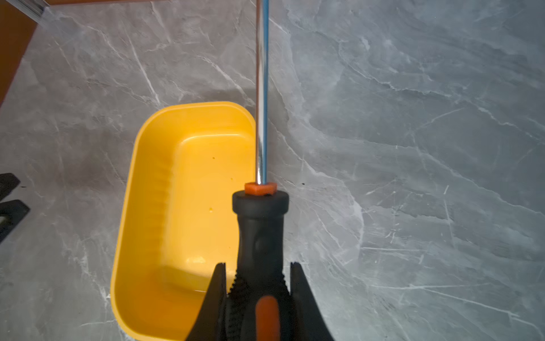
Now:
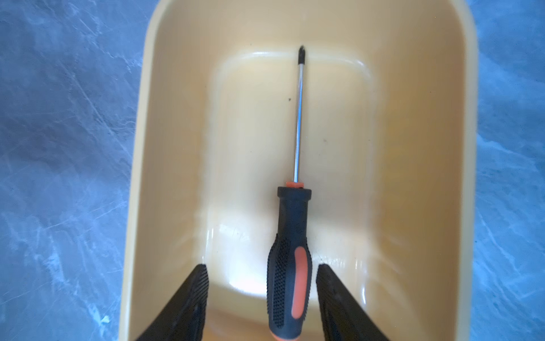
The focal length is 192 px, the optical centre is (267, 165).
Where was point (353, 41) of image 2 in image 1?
[239, 127]
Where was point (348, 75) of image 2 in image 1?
[243, 143]
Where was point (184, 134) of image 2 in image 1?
[154, 180]
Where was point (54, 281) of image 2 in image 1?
[83, 273]
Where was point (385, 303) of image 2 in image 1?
hidden
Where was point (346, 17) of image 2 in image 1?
[228, 120]
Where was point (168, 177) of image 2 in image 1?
[143, 201]
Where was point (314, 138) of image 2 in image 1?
[226, 177]
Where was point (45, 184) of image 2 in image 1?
[85, 214]
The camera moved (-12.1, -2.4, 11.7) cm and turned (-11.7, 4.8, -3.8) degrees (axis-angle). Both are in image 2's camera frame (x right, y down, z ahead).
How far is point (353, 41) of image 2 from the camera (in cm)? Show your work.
Same point in image 1: (239, 127)
Lens distortion: small, but non-square pixels can throw off triangulation
Estimated depth ≈ 14.0 cm
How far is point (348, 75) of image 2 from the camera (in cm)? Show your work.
Same point in image 1: (243, 143)
Lens distortion: small, but non-square pixels can throw off triangulation
Estimated depth ≈ 15.4 cm
